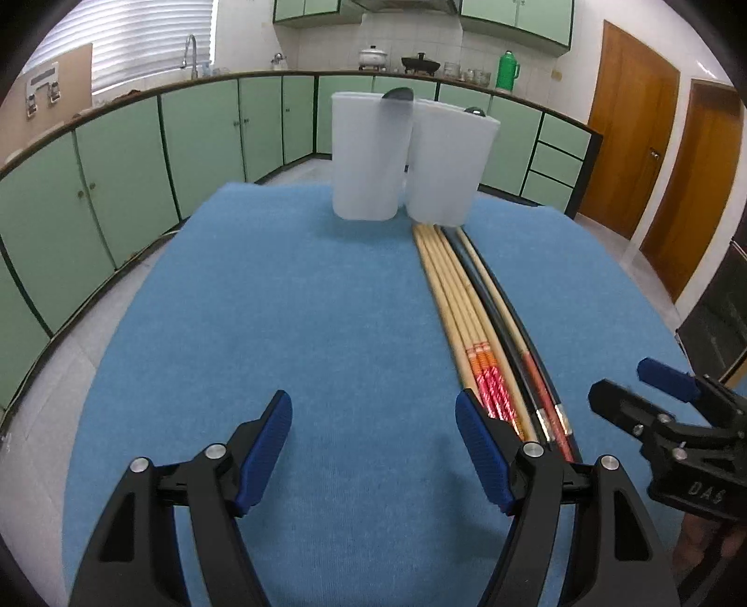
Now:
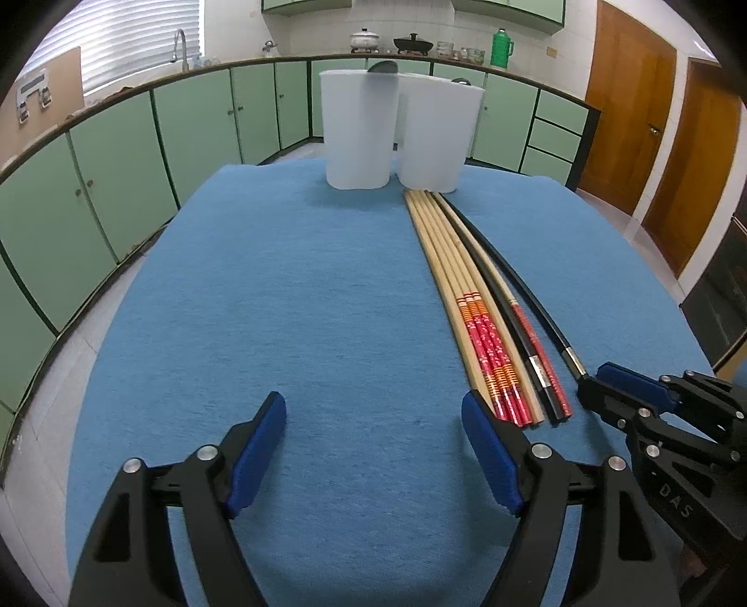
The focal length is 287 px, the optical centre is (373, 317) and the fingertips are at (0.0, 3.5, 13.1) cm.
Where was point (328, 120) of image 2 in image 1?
[339, 147]
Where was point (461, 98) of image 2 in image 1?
[475, 131]
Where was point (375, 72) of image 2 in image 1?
[390, 99]
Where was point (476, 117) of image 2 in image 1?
[489, 151]
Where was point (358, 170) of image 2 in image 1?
[366, 200]
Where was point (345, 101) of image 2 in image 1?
[358, 128]
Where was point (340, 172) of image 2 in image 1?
[347, 200]
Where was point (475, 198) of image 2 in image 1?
[482, 232]
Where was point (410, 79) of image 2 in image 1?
[425, 107]
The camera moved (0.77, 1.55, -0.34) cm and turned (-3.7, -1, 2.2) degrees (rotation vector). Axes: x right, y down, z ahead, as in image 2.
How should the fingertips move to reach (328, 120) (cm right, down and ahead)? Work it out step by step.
In image 1: (339, 147)
Lens distortion: too large to triangulate
Depth ≈ 20.7 cm
Right of the camera ≈ -4.0 cm
Down from the camera ≈ -17.4 cm
From the fingertips = (right, down, depth) - fingertips = (-4.0, -17.4, 20.7) - (0.0, 3.5, 13.1) = (-4.0, -20.9, 7.6) cm
Is that point where the fingertips would close? no
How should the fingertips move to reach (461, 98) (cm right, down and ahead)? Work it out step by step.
In image 1: (475, 131)
Lens distortion: too large to triangulate
Depth ≈ 18.7 cm
Right of the camera ≈ 7.7 cm
Down from the camera ≈ -19.1 cm
From the fingertips = (right, down, depth) - fingertips = (7.7, -19.1, 18.7) - (0.0, 3.5, 13.1) = (7.7, -22.6, 5.6) cm
Is that point where the fingertips would close? no
